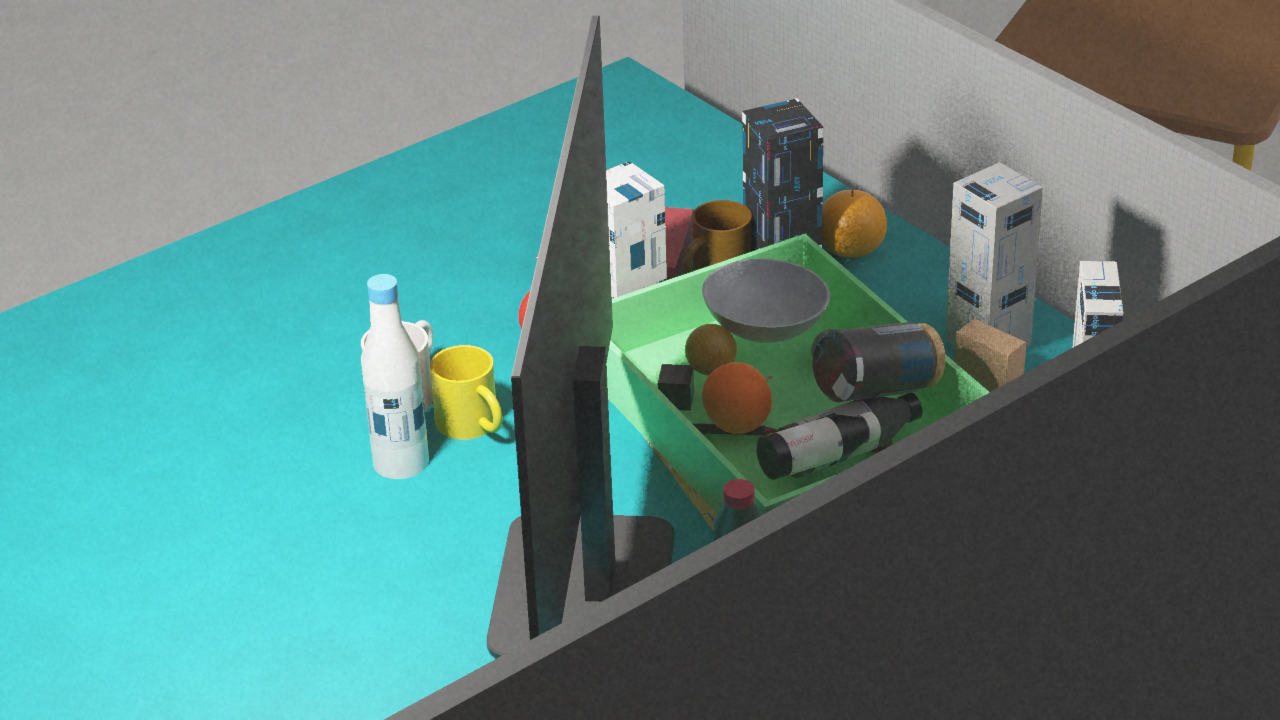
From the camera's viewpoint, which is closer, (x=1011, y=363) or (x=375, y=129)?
(x=1011, y=363)

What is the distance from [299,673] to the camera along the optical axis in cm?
243.3

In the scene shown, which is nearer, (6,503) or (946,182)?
(6,503)

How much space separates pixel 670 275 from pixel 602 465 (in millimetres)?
590

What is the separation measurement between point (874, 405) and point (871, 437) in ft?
0.189

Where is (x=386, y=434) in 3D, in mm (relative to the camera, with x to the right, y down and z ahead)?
(-265, 78, 2641)

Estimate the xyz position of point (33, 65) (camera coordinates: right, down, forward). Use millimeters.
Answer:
(-1139, -553, 4743)

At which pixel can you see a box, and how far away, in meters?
(783, 172), 2.861 meters

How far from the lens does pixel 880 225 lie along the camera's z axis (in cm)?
295.7

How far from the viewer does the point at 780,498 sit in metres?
2.509

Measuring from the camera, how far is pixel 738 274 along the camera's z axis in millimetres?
2824

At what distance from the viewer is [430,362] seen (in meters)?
2.714

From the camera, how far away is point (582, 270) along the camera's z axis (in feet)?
7.867

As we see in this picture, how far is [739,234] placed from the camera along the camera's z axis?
2909 mm

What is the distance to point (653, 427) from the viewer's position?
2690 mm

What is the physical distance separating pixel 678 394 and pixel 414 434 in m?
0.296

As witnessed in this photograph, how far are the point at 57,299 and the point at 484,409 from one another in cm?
59.1

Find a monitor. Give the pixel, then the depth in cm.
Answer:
(569,406), 232.5 cm

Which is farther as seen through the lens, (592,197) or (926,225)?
(926,225)
